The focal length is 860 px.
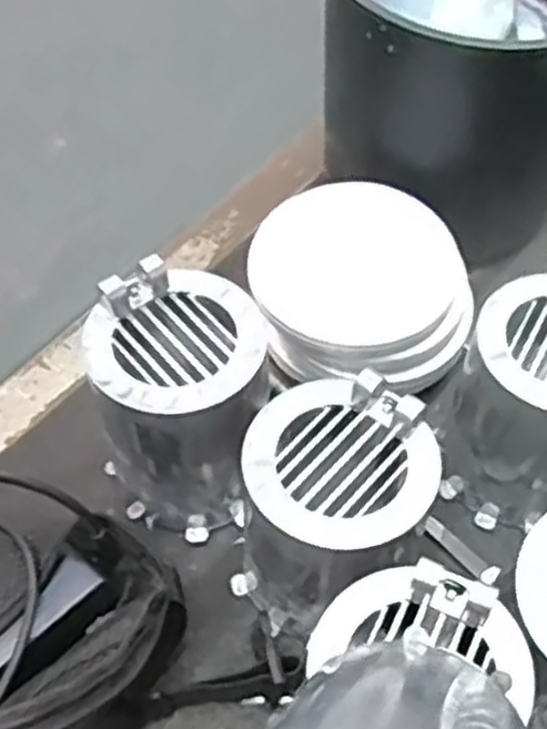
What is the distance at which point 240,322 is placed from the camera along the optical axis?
423mm

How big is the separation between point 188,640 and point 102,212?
35.9 cm

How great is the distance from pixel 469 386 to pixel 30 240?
1.142 ft

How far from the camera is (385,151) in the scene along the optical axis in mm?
542

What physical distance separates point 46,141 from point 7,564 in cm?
41.9

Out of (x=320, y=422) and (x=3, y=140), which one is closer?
(x=320, y=422)

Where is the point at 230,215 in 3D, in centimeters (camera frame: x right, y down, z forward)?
(-3.0, -10.4, 63.3)

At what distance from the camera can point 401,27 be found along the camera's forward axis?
47.5 centimetres

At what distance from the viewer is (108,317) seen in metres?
0.43

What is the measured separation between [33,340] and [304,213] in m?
0.19

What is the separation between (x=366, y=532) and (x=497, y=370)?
0.353 ft

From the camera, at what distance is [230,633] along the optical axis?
444 mm

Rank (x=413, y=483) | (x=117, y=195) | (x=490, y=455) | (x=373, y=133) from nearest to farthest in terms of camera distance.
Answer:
(x=413, y=483) → (x=490, y=455) → (x=373, y=133) → (x=117, y=195)

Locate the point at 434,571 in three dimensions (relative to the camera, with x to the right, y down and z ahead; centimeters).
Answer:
(6.4, 8.2, 33.4)

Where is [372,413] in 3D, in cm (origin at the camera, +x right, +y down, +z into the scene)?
(4.6, 2.3, 39.9)

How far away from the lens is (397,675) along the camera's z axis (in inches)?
11.20

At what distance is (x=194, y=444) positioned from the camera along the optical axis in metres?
0.41

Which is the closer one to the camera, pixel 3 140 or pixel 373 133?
pixel 373 133

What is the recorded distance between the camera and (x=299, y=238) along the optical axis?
0.53m

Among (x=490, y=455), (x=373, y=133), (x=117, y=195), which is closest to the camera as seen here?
(x=490, y=455)

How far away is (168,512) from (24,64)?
46.2 centimetres

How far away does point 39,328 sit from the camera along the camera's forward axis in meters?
0.57

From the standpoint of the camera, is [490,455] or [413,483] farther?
[490,455]
